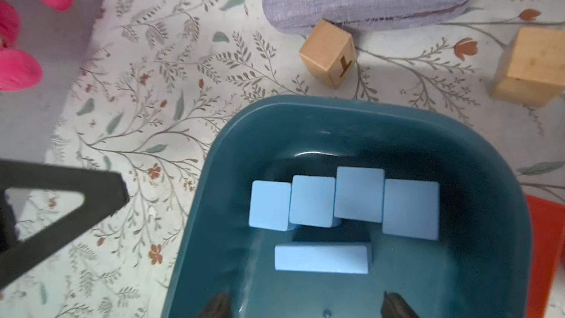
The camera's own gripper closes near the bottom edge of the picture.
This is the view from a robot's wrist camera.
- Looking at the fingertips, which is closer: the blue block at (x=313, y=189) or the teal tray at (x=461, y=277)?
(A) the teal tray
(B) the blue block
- B
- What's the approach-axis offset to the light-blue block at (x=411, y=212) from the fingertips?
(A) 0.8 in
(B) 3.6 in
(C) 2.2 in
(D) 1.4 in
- C
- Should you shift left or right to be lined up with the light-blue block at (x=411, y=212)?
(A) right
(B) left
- A
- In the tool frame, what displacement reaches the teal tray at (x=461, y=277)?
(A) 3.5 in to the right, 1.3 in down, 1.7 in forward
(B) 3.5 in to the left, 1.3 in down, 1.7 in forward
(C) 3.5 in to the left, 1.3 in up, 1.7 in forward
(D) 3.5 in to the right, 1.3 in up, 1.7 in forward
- A
